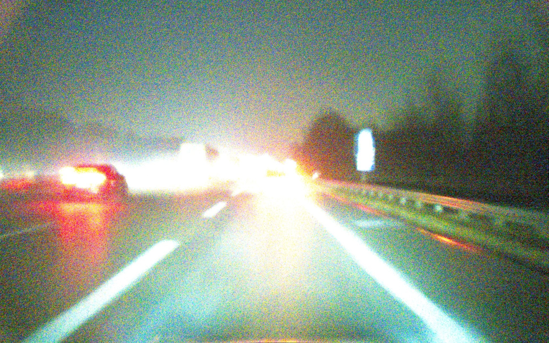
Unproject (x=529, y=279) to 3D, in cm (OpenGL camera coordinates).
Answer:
(366, -155, -674)

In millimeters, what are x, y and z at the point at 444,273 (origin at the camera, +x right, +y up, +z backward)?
(2492, -1504, -6968)

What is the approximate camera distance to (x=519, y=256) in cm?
878

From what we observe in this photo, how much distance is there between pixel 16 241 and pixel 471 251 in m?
9.00

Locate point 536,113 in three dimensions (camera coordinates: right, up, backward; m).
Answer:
(9.32, 1.90, -16.69)

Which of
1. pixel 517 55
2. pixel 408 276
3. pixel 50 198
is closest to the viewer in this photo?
pixel 408 276

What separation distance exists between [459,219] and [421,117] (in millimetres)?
13440

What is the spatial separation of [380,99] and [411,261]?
2489 centimetres

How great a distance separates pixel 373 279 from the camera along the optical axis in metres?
6.60

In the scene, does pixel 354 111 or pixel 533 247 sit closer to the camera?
pixel 533 247

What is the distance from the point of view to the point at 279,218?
581 inches

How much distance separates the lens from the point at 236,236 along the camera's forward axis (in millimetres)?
10433

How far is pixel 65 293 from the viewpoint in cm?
566

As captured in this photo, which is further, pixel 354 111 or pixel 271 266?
pixel 354 111

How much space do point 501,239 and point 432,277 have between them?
151 inches

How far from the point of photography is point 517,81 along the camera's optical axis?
15.6 meters

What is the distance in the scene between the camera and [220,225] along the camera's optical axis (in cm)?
1239

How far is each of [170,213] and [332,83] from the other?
19.5m

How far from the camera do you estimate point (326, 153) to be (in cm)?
3226

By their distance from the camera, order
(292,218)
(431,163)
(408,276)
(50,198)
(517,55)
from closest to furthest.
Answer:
(408,276) < (292,218) < (517,55) < (50,198) < (431,163)

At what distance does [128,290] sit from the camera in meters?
5.87

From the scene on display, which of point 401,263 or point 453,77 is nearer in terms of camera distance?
point 401,263

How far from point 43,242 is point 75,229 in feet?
5.33
